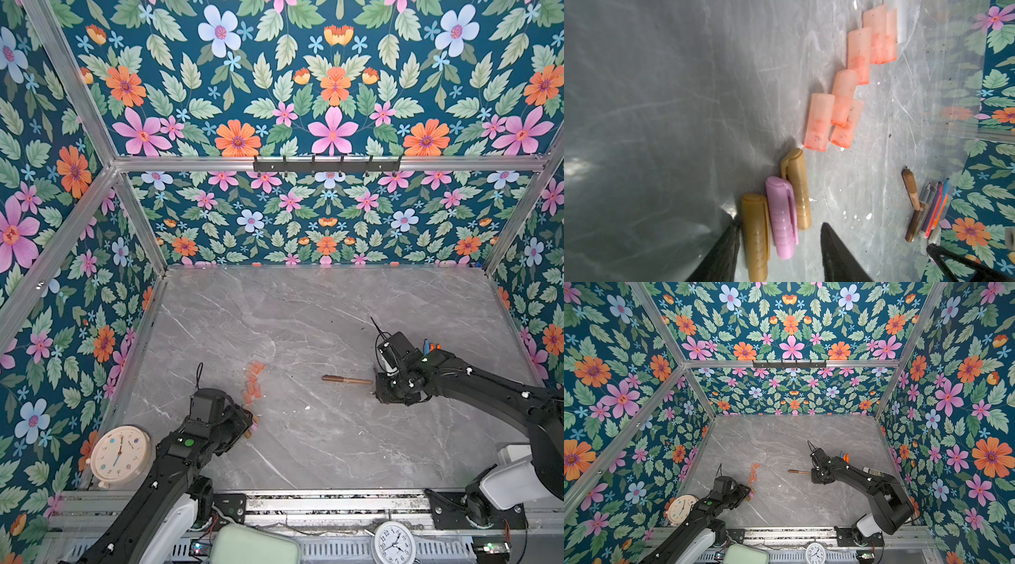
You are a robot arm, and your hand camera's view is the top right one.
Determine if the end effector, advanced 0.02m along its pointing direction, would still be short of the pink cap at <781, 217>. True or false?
false
